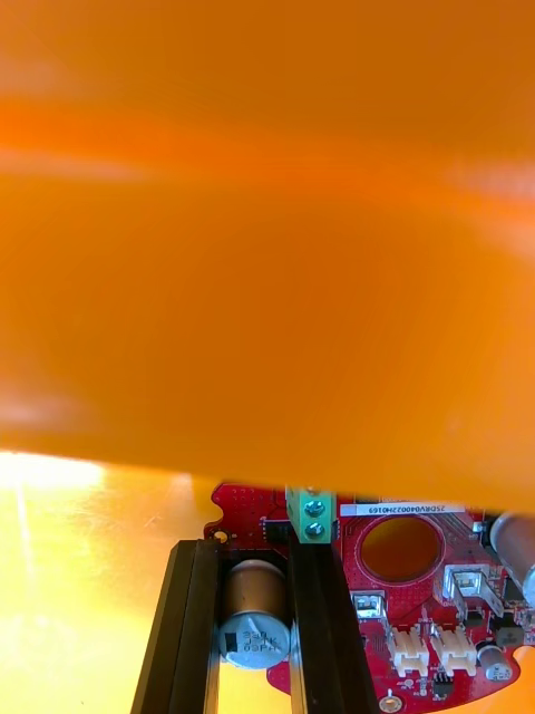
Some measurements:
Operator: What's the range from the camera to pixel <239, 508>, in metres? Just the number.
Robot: 0.104
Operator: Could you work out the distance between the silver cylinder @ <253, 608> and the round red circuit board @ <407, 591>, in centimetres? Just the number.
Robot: 4.7
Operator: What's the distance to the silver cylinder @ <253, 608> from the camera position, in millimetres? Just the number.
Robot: 87
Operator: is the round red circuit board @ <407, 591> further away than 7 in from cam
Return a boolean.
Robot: False
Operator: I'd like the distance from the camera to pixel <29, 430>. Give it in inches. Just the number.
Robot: 4.0
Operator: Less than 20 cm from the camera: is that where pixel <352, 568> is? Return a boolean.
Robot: True
